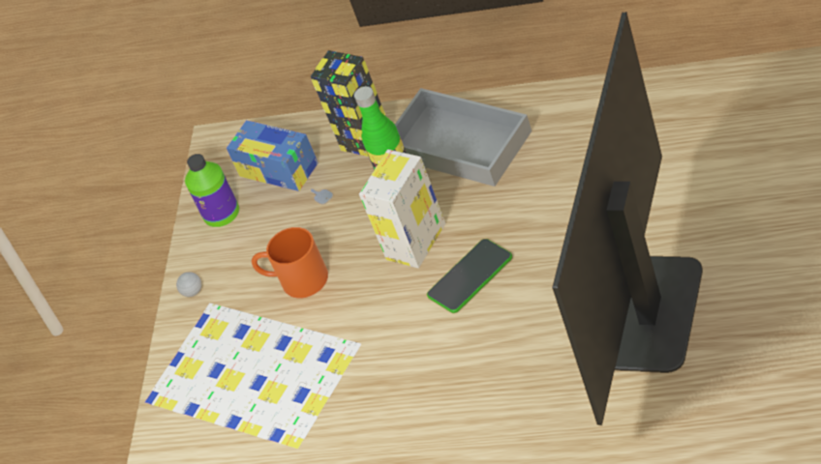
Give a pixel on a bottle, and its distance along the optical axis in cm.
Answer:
(210, 191), 345.7 cm

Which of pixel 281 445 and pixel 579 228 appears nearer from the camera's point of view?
pixel 579 228

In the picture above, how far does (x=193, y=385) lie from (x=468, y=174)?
57.5 cm

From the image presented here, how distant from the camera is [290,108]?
4.93 metres

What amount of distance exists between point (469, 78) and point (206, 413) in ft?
5.82

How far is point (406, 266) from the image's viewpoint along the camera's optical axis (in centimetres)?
335.3

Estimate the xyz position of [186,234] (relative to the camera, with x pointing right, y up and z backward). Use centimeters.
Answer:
(-38.4, -0.4, -353.0)

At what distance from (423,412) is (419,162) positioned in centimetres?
40.5

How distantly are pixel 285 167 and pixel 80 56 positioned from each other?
191.4 centimetres

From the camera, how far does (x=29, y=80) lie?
5252 mm

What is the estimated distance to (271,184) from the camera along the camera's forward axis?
11.657 ft

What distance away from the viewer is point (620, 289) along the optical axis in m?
3.03

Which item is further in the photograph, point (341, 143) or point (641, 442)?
point (341, 143)

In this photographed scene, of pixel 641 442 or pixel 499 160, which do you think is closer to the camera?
pixel 641 442

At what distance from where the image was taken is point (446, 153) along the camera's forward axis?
3.49 m

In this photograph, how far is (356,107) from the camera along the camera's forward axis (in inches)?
135.61

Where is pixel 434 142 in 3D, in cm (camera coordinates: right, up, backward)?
(4.0, 15.3, -351.6)

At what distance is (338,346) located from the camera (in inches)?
129.07
